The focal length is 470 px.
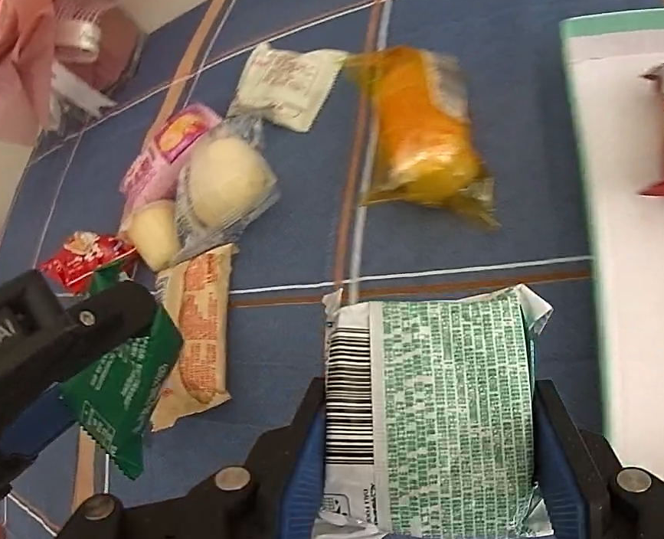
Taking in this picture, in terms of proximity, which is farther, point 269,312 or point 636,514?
point 269,312

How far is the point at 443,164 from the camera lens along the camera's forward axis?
19.8 cm

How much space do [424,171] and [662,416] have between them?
0.146 metres

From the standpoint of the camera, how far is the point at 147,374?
163 mm

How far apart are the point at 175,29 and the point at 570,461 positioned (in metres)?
0.609

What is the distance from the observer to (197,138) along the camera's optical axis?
326 millimetres

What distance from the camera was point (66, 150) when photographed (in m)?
0.556

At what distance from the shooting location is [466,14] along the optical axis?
0.895 ft

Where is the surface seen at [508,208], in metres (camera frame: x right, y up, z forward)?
(0.084, 0.029, 0.213)

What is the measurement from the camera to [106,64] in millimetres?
497

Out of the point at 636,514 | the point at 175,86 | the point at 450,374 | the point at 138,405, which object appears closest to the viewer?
the point at 636,514

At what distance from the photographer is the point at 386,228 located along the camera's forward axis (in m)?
0.245

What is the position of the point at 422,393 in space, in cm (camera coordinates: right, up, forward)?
(2.0, -2.8, 10.3)

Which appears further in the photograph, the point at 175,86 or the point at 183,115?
the point at 175,86

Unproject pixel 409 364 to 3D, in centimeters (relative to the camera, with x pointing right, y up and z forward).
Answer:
(1.8, -2.2, 10.7)

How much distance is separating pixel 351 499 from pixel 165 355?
9.7 centimetres

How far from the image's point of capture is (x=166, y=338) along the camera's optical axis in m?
0.168

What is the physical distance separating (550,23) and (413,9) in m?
0.105

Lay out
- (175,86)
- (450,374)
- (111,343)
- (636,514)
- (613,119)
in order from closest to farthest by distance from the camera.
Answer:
(636,514) → (450,374) → (111,343) → (613,119) → (175,86)

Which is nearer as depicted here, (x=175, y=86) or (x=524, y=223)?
(x=524, y=223)

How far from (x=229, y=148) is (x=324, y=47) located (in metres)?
0.124

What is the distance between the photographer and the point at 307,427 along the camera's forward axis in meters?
0.096

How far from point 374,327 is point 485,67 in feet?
0.675
